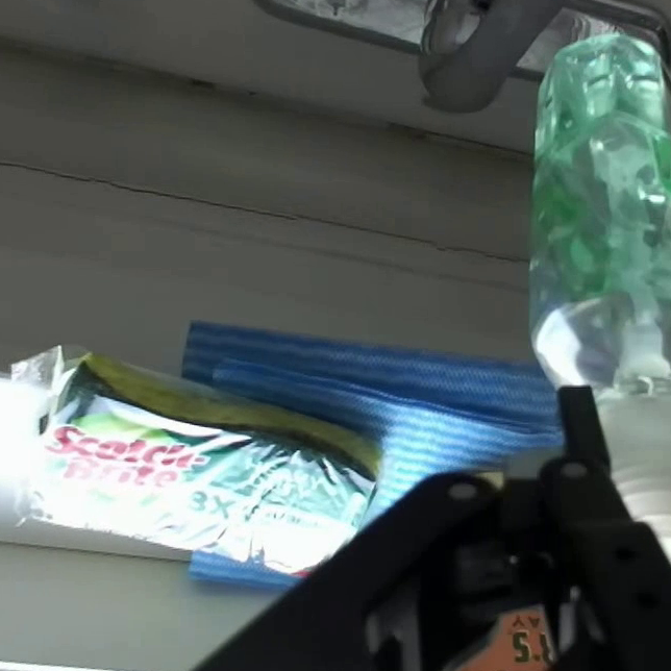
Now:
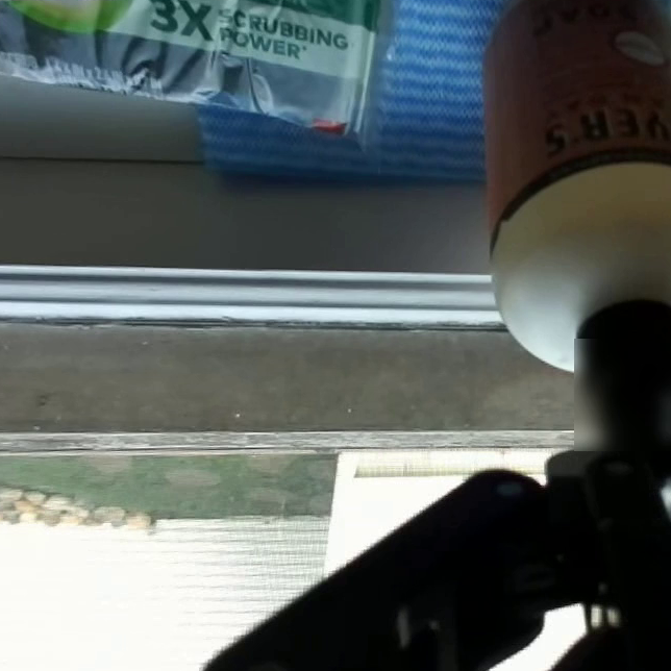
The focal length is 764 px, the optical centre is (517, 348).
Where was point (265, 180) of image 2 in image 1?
[233, 586]
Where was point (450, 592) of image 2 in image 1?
on the gripper
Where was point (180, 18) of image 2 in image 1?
[210, 505]
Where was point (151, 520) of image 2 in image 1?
out of view
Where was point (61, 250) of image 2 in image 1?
[44, 646]
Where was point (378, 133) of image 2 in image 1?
hidden
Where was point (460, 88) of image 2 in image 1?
hidden
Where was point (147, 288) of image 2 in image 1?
out of view
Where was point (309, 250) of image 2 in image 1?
hidden
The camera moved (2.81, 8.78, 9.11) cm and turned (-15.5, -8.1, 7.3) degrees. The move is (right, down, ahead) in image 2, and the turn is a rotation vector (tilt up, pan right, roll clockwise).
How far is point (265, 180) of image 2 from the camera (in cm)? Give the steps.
Same point in image 1: (233, 586)
Lens distortion: small
Corrected for the turn = (233, 586) rotated by (15.5, 8.1, -7.3) degrees = (378, 392)
Shift in y = 392 - 180 = 212 px
Pixels from centre = 392 - 348 = 44 px
Depth = (focal length · move down - pixels from centre · move ahead) / shift = (764 · 8.78 - 44 · 9.11) / 212 = (6707.92 - 400.84) / 212 = 6307.08 / 212 = 29.8 cm
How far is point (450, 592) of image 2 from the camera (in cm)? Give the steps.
Same point in image 1: it moves with the camera, so can't triangulate
Depth ≈ 10.1 cm
